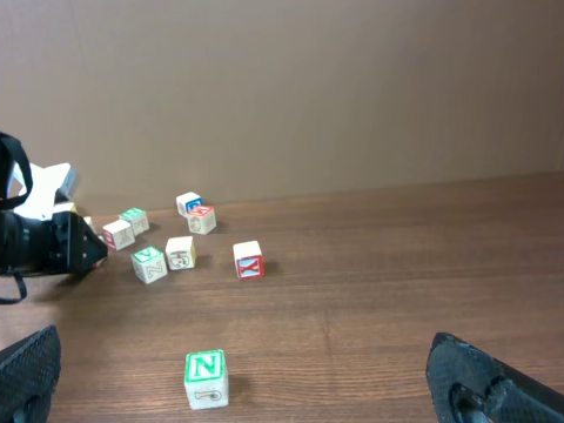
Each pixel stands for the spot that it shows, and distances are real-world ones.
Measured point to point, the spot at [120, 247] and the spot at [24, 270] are 5.8 inches apart.
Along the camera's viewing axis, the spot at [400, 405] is 11.4 inches out.
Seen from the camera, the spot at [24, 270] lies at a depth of 14.8 inches.
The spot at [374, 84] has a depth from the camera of 22.6 inches.
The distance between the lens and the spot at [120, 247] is 20.3 inches.
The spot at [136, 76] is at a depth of 21.1 inches.
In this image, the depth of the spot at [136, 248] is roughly 20.4 inches.
